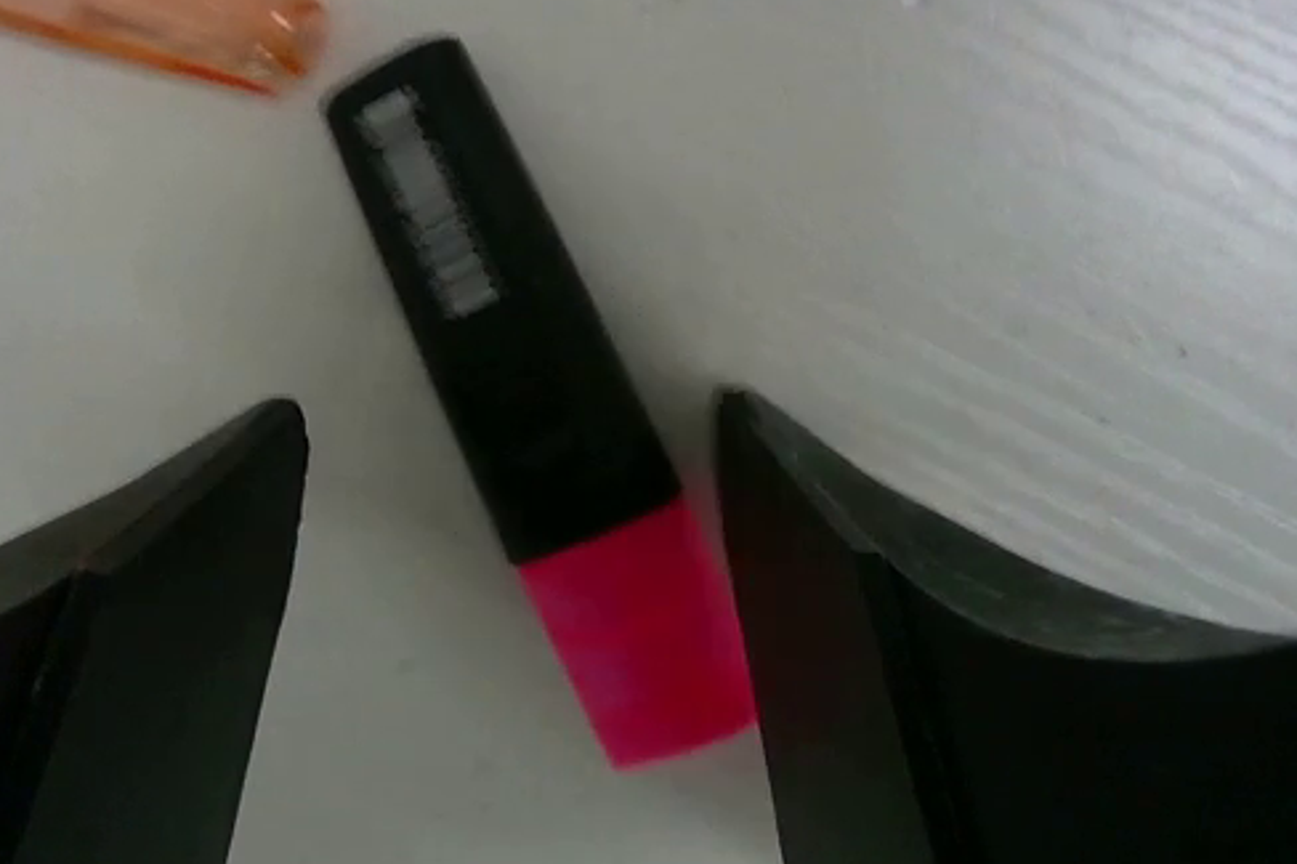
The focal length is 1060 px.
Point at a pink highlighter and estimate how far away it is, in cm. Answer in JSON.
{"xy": [575, 477], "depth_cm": 14.3}
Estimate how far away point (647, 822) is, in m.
0.157
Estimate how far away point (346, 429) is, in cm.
16.5
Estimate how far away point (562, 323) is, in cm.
14.5
